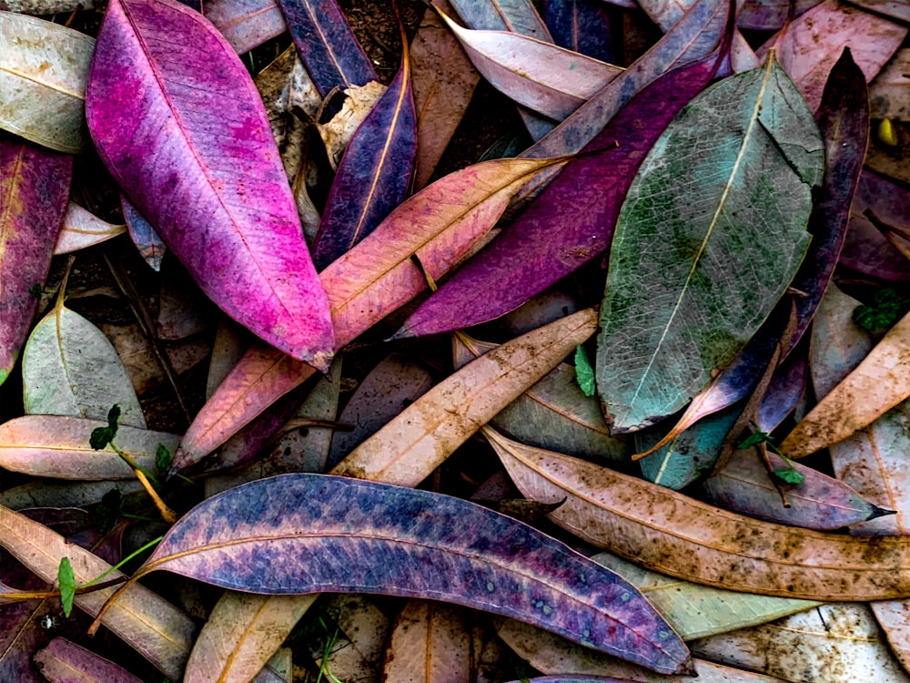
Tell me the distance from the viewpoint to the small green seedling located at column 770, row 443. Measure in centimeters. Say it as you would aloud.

twenty-five centimetres

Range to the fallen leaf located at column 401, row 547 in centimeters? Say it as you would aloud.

twenty-four centimetres

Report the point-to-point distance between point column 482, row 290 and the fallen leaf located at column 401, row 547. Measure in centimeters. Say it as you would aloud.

six centimetres

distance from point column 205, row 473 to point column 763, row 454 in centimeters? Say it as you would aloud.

twelve centimetres

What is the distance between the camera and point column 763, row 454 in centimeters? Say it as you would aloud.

twenty-four centimetres

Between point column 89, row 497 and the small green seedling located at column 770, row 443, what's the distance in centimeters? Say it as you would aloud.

fifteen centimetres

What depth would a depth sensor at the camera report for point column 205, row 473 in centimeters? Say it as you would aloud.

twenty-five centimetres

